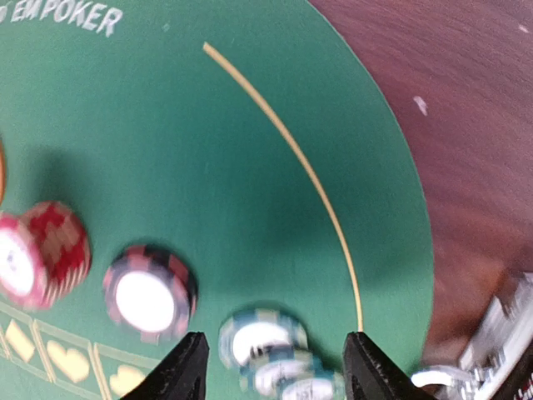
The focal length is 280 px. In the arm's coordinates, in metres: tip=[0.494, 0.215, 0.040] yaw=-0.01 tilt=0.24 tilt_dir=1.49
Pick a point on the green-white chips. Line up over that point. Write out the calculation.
Green-white chips: at (266, 345)
Spot straight below the gripper: (274, 320)
Error right in the image ~ -0.003 m
Error up in the image ~ -0.013 m
Image right, in the arm's axes = (cos(yaw), sin(yaw)) = (cos(-0.01), sin(-0.01)) = (1.000, -0.010)
Image up, in the arm's axes = (-sin(yaw), cos(yaw)) = (0.010, 1.000)
Move = error right * image right + error up * image up = -0.003 * (1.000, -0.010) + (-0.013) * (0.010, 1.000) = (-0.003, -0.013) m
New position = tip + move = (0.494, 0.215) + (-0.003, -0.013) = (0.491, 0.202) m
Length of the move = sqrt((-0.003)**2 + (-0.013)**2) = 0.013 m
Already lined up (within 0.02 m)? 0.013 < 0.02, so yes
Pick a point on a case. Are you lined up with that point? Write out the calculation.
Case: at (500, 334)
Spot straight below the gripper: (274, 320)
Error right in the image ~ 0.118 m
Error up in the image ~ -0.022 m
Image right, in the arm's axes = (cos(yaw), sin(yaw)) = (cos(-0.01), sin(-0.01)) = (1.000, -0.010)
Image up, in the arm's axes = (-sin(yaw), cos(yaw)) = (0.010, 1.000)
Move = error right * image right + error up * image up = 0.118 * (1.000, -0.010) + (-0.022) * (0.010, 1.000) = (0.118, -0.023) m
New position = tip + move = (0.494, 0.215) + (0.118, -0.023) = (0.612, 0.192) m
Length of the move = sqrt(0.118**2 + (-0.023)**2) = 0.120 m
Lined up (within 0.02 m)? 0.120 >= 0.02, so no
